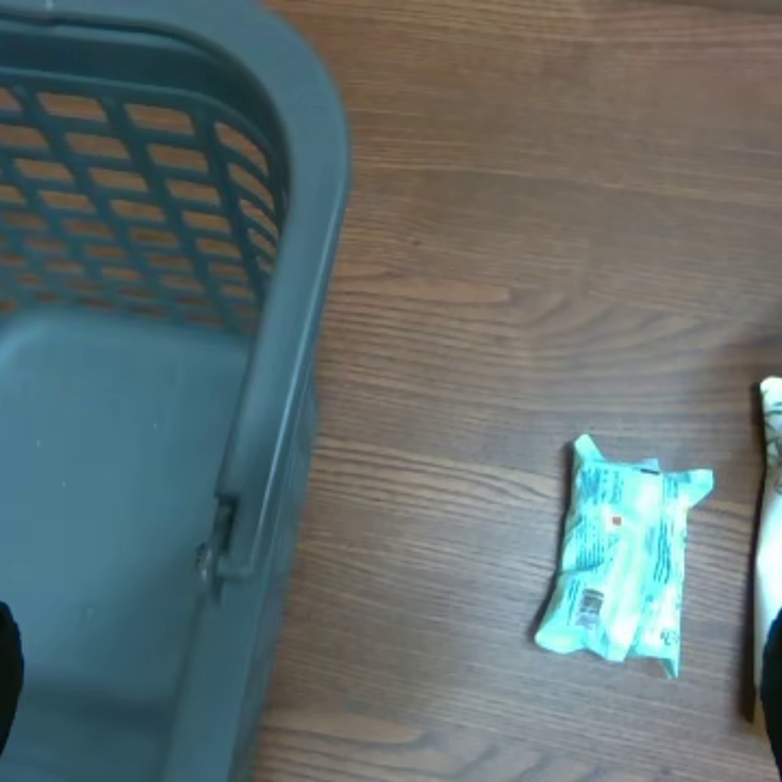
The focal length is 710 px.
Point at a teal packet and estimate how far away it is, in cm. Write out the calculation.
Location: (613, 609)
Endpoints: (606, 659), (646, 461)
Apparent size = √((646 − 606)² + (659 − 461)²) = 202 px
Physical size ≈ 11.5 cm
Depth = focal length × physical size / apparent size = 710 × 11.5 / 202 = 40.4 cm
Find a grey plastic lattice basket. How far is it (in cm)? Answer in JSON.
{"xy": [16, 192], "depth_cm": 32.8}
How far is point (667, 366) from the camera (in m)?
0.462
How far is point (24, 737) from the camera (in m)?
0.400
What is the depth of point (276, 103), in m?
0.205
